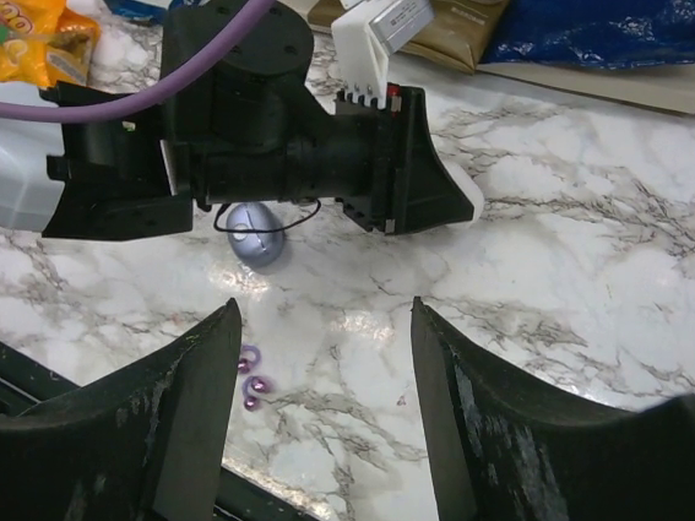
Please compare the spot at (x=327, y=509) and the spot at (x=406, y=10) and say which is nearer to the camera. The spot at (x=406, y=10)
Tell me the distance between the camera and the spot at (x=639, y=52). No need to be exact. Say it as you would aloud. Thirty-eight centimetres
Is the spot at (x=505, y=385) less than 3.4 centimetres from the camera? No
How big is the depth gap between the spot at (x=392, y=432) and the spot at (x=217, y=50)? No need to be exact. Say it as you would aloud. Nineteen centimetres
